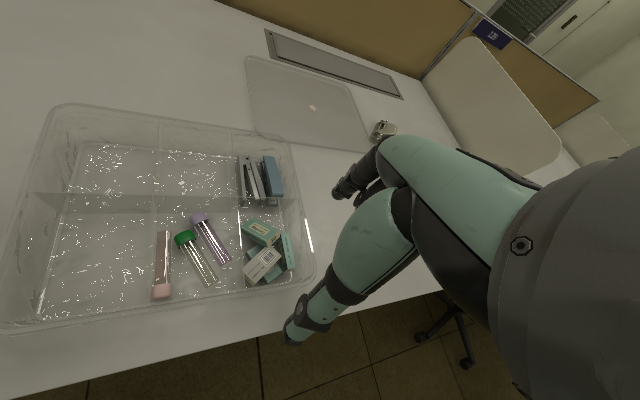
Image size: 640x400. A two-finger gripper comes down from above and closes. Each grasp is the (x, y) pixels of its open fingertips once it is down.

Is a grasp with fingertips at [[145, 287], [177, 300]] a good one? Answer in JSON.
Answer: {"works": true}

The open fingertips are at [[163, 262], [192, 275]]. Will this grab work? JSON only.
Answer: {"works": false, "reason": "misses"}

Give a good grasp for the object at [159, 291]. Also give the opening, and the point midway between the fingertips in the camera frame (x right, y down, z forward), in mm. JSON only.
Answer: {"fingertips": [[141, 298], [182, 290]], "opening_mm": 41, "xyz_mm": [-186, 111, 287]}

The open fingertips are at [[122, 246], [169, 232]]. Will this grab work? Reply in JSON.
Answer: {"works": false, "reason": "misses"}

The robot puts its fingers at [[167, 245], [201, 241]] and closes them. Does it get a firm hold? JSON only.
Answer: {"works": true}

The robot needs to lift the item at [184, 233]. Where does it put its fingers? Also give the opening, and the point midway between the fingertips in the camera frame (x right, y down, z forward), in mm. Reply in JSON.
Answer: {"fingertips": [[177, 230], [190, 253]], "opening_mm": 36, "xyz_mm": [-181, 56, 324]}

